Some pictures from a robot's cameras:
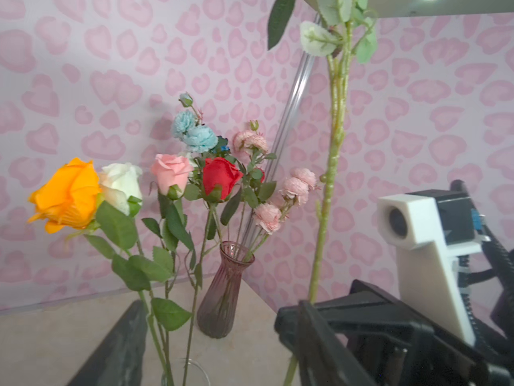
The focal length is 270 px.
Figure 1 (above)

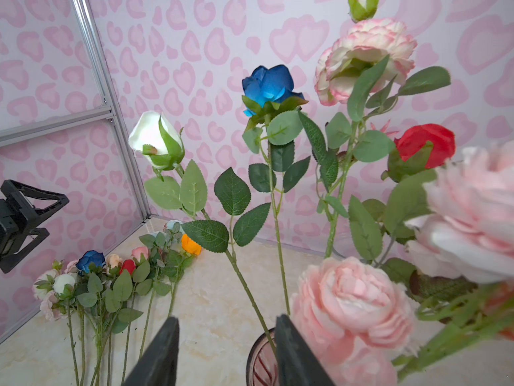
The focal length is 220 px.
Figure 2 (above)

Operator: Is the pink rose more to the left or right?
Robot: right
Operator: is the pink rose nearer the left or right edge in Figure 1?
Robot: left
